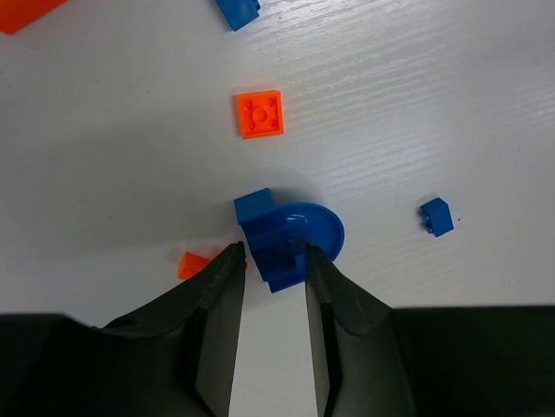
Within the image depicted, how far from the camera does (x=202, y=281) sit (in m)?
0.101

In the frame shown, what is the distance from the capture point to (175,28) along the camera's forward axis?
0.397 ft

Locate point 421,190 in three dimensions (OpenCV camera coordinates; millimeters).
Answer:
(67, -8, 169)

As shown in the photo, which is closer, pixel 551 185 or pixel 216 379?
pixel 216 379

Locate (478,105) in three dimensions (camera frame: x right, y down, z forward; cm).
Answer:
(8.6, -4.4, 15.3)

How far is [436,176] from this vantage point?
0.166m

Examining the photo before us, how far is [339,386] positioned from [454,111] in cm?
13.3

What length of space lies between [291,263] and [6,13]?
0.123 meters

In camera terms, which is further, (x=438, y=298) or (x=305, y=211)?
(x=438, y=298)

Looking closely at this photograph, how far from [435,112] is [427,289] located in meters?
0.099

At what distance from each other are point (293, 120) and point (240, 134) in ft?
0.069

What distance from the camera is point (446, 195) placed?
0.566 feet

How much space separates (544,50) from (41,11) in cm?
18.5

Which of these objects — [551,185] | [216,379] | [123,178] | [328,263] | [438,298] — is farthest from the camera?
[438,298]

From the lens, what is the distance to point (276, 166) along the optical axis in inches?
5.92

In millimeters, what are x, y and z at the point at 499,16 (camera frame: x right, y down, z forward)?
(86, -74, 137)

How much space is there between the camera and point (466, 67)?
5.68 inches

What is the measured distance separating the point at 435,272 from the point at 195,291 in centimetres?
14.8

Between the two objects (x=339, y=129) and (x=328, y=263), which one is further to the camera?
(x=339, y=129)

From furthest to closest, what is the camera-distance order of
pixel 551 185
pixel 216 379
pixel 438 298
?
pixel 438 298 > pixel 551 185 > pixel 216 379

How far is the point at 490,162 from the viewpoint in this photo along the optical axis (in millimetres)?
168

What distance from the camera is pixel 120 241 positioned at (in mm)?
154

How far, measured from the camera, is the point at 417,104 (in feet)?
0.486
